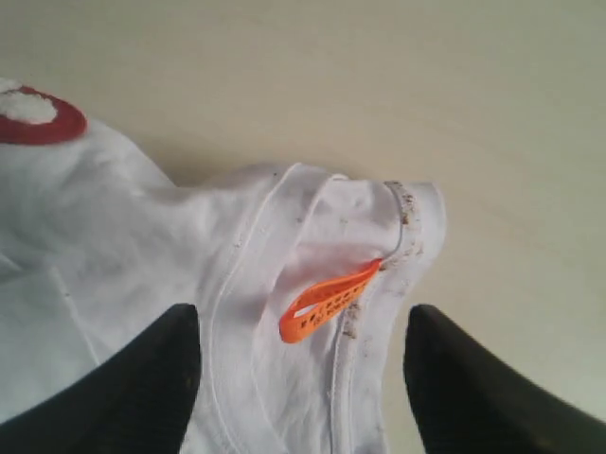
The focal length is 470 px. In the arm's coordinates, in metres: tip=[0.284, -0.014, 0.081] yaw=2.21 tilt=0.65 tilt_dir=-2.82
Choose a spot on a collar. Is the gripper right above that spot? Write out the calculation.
Collar: pixel (241, 237)
Where the gripper would land: (251, 334)
Gap right in the image ≈ -0.011 m
Gap up in the image ≈ 0.037 m
Image right, in the arm's axes = (cos(yaw), sin(yaw)) = (cos(2.21), sin(2.21)) = (-0.597, 0.803)
Image up, in the arm's axes = (-sin(yaw), cos(yaw)) = (-0.803, -0.597)
Move = gap right × image right + gap up × image up = -0.011 × (-0.597, 0.803) + 0.037 × (-0.803, -0.597) = (-0.023, -0.031) m
New position = tip + move = (0.284, -0.014) + (-0.023, -0.031) = (0.261, -0.045) m
Length of the move = √((-0.023)² + (-0.031)²) = 0.039 m
Lined up (within 0.02 m)? 0.039 ≥ 0.02, so no
